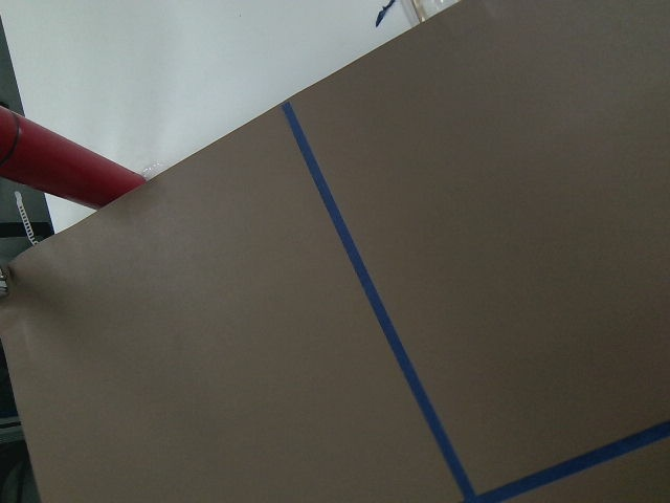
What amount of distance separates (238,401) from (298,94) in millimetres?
303

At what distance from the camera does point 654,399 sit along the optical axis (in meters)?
0.36

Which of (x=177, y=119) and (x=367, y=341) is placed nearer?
(x=367, y=341)

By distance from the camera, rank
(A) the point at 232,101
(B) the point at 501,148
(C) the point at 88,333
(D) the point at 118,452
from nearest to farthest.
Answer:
(B) the point at 501,148 < (D) the point at 118,452 < (C) the point at 88,333 < (A) the point at 232,101

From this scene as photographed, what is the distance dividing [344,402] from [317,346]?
5.4cm

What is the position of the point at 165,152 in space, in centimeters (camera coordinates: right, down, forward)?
(-22.6, -13.6, 65.0)

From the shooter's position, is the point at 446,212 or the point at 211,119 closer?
the point at 446,212

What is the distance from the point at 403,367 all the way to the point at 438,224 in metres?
0.13

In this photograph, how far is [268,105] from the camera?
0.61 metres

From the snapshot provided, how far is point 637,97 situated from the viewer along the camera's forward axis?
397 mm

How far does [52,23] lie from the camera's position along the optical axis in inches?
29.73

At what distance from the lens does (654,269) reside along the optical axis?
371mm

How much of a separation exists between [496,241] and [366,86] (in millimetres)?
193

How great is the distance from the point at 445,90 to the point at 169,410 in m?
0.40

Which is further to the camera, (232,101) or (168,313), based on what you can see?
(232,101)

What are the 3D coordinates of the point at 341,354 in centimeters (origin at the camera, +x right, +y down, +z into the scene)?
(0.5, 8.8, 42.8)

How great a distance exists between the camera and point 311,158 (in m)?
0.47

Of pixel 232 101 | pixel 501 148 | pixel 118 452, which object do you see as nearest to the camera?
pixel 501 148

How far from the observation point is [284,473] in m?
0.42

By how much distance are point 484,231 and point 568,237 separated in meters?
0.07

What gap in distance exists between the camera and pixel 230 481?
1.434 feet

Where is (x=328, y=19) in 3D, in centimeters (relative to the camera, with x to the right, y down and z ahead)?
(-0.9, -29.4, 60.9)

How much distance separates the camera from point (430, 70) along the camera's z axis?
452mm
